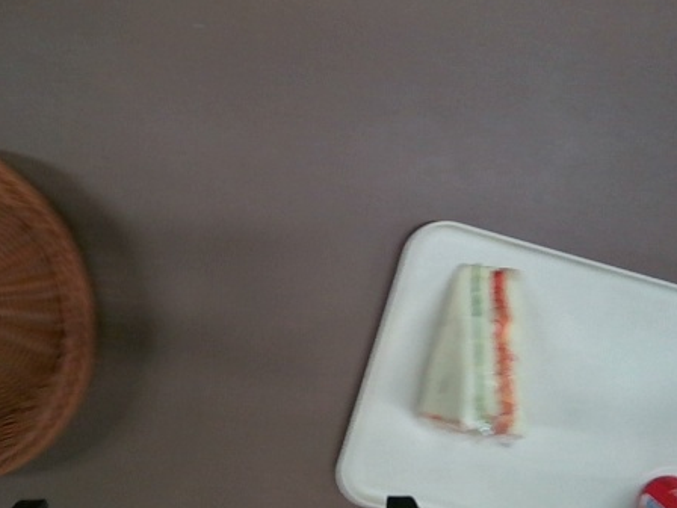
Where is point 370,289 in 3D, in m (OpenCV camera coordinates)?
(0.027, 0.031, 0.504)

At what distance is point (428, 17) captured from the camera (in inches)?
18.73

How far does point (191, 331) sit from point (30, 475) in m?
0.21

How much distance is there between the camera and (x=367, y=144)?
487 mm

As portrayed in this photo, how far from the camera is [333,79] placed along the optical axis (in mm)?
479

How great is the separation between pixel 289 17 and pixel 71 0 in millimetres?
176

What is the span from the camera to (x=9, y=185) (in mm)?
428

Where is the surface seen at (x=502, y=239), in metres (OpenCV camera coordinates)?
(0.136, -0.012, 0.499)

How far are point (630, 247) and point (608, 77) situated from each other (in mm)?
140

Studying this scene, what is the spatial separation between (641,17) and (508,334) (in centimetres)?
27.2

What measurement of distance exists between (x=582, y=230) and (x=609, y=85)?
117 mm

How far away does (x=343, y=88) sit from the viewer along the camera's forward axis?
481 millimetres

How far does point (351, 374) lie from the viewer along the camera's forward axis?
0.51m

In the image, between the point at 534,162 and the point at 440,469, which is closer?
the point at 534,162

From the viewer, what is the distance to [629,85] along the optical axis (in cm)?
48.8

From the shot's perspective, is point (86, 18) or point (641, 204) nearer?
point (86, 18)

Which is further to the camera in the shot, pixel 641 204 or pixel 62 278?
pixel 641 204

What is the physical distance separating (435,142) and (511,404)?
0.754 feet

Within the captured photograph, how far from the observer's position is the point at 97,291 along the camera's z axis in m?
0.49

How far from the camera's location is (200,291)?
1.638 ft

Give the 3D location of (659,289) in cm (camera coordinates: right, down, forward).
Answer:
(27.0, 3.0, 51.1)
